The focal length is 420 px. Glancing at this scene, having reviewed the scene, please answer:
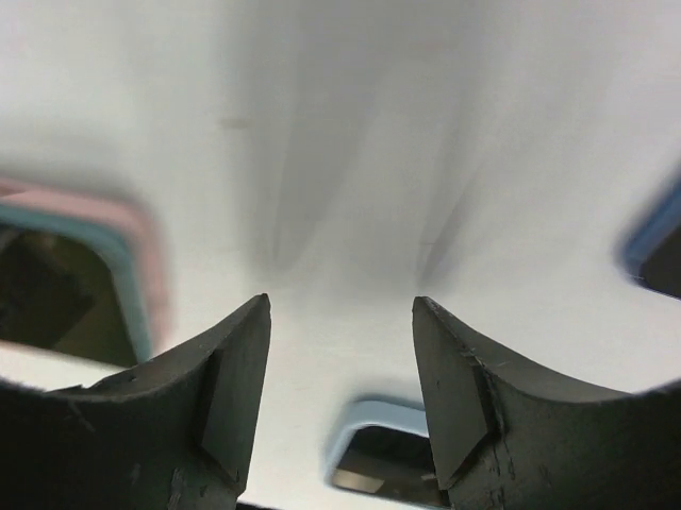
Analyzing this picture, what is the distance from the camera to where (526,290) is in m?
0.154

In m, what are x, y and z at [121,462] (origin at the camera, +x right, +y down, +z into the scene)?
(-0.031, 0.028, 0.057)

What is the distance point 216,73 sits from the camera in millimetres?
118

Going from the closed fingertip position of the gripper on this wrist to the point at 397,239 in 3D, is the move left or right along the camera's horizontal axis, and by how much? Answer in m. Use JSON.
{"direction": "right", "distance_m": 0.019}

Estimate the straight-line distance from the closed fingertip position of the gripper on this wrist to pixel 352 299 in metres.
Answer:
0.014

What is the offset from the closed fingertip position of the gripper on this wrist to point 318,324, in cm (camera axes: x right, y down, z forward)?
(-1.0, 1.1, 2.4)

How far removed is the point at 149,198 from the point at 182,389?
94 millimetres

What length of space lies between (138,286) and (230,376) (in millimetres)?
89

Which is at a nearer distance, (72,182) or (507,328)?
(72,182)

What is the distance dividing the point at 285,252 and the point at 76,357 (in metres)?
0.111

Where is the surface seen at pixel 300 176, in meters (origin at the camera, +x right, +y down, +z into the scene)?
(-0.014, -0.026, 0.134)

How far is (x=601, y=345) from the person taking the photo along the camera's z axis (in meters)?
0.166

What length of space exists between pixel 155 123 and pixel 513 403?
0.124m

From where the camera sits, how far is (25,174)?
14.3cm

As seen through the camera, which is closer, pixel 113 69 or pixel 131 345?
pixel 113 69

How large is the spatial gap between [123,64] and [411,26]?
0.082 meters

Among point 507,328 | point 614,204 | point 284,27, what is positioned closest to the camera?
point 284,27

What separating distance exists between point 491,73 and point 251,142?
0.072m

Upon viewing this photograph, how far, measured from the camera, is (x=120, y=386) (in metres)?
0.072

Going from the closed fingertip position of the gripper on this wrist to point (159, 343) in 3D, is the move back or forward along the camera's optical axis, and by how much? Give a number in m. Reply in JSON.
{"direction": "forward", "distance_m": 0.038}

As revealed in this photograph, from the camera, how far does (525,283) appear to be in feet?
0.497

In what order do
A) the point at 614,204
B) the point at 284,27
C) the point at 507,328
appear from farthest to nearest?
the point at 507,328
the point at 614,204
the point at 284,27

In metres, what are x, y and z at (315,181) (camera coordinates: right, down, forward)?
(-0.010, -0.025, 0.135)

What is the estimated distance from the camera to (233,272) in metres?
0.160

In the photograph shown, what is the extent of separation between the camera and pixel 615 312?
156mm

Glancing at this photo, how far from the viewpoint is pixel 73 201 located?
146 millimetres
